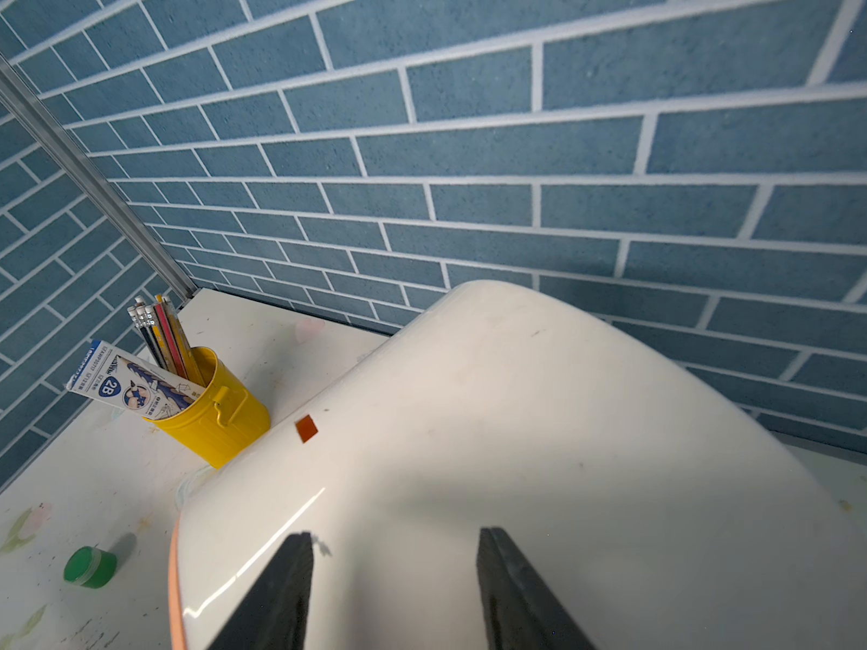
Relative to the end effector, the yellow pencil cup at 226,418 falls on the left.
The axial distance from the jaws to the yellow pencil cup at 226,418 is 10.2 in.
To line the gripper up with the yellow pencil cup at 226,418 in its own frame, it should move 7.0 in to the left and 6.6 in down.
